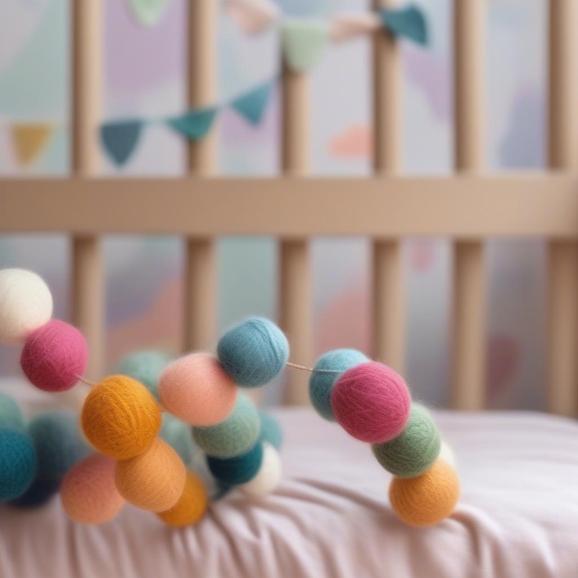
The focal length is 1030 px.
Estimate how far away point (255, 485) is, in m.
0.375
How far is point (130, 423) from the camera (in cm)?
32.2
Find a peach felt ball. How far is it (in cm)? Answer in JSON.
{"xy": [197, 390], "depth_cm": 32.6}
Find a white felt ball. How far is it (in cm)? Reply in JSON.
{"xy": [265, 474], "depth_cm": 37.5}
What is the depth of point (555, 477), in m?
0.391
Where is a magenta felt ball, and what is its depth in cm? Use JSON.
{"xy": [371, 402], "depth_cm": 32.2}
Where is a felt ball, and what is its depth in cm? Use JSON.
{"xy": [120, 417], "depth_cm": 32.2}
